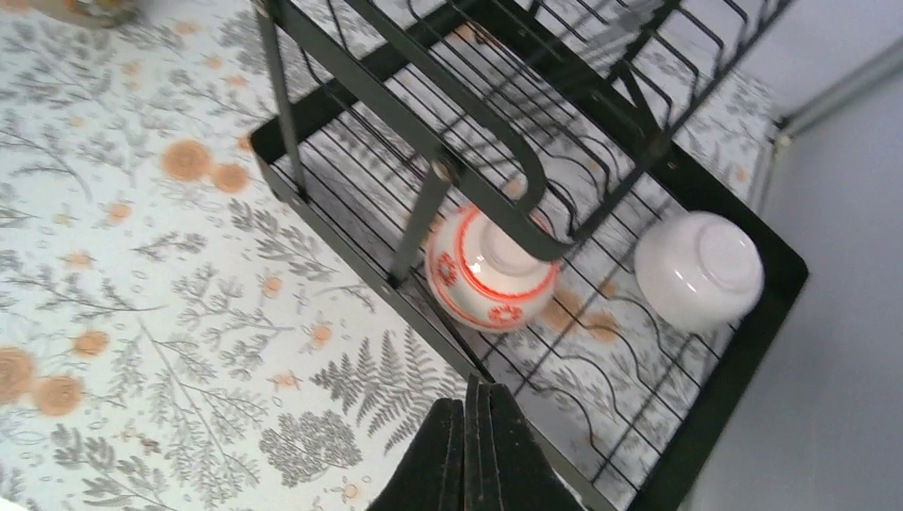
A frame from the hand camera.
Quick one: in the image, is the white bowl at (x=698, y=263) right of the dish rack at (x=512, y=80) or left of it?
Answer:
right
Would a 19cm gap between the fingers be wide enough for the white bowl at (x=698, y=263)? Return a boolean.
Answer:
true
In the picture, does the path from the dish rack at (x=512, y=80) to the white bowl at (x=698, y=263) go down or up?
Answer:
down
